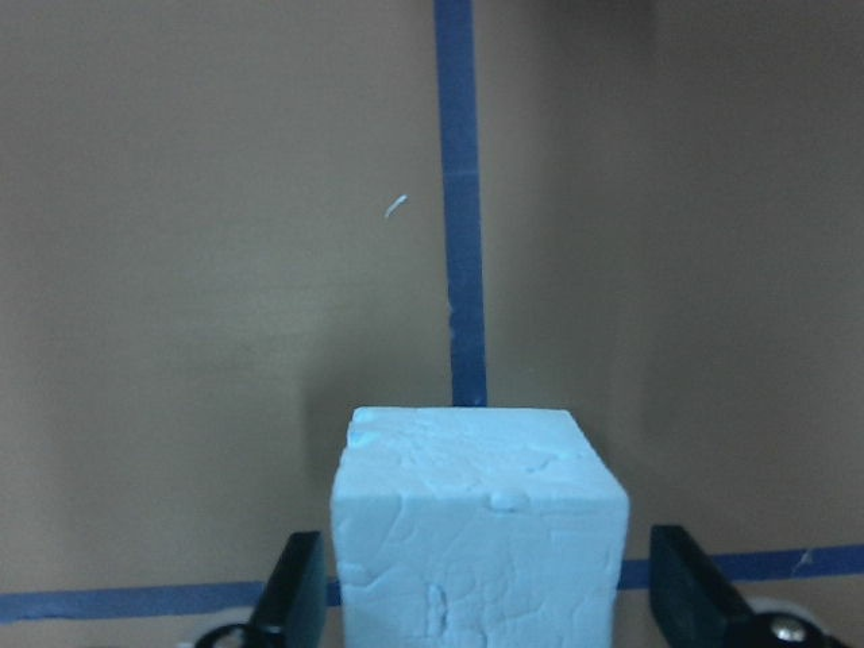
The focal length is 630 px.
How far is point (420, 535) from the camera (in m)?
0.122
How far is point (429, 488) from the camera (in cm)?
12.4
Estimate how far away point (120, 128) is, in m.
0.163
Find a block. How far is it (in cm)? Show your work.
Location: (478, 519)
Endpoints: (332, 527), (625, 527)
Size in pixels = 625 − 332 = 293 px
Actual size ≈ 5.7 cm
Distance = focal length × actual size ÷ size in pixels = 630 × 5.7 ÷ 293 = 12.3 cm
